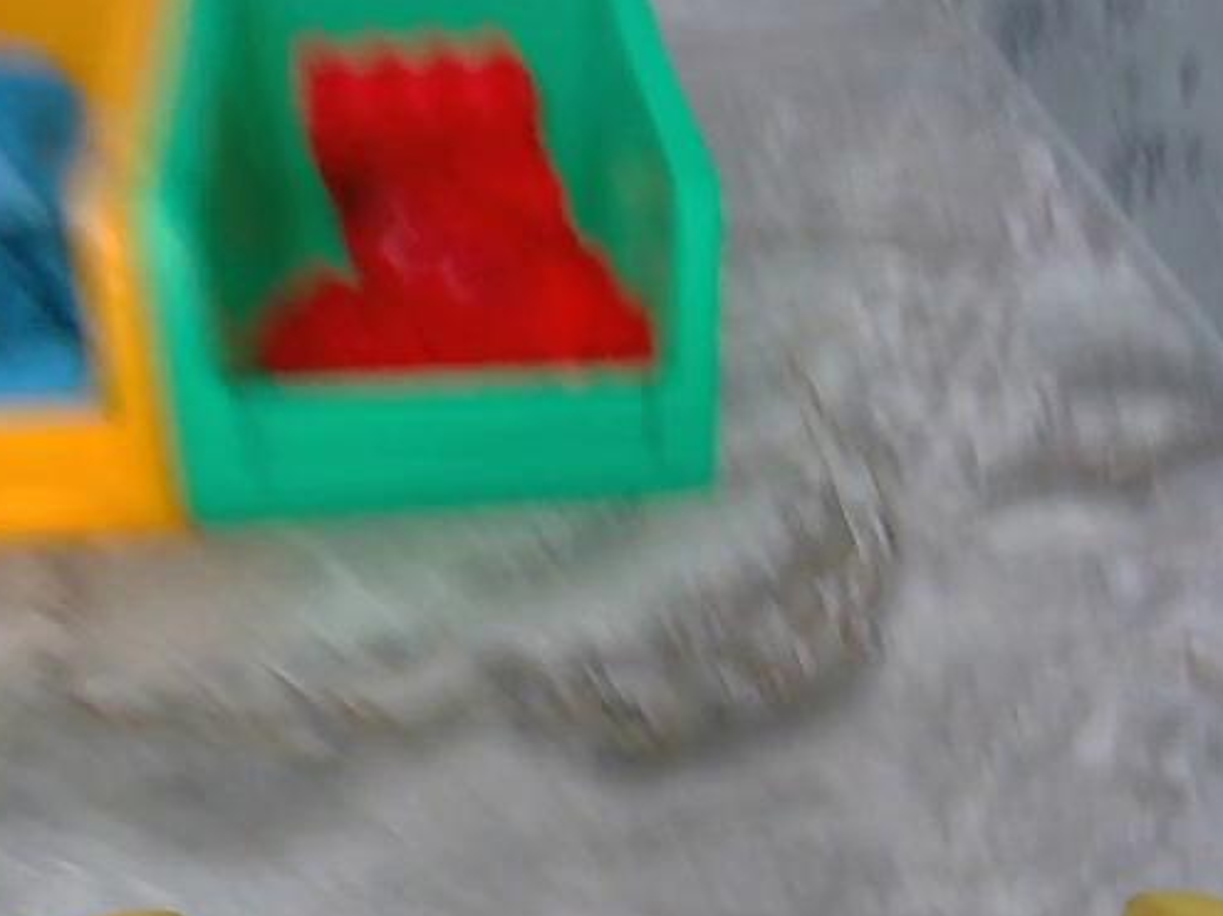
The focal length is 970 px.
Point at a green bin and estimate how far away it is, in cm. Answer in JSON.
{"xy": [231, 201], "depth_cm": 23.1}
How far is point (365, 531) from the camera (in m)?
0.249
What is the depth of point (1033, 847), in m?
0.216
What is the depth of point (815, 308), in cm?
31.1
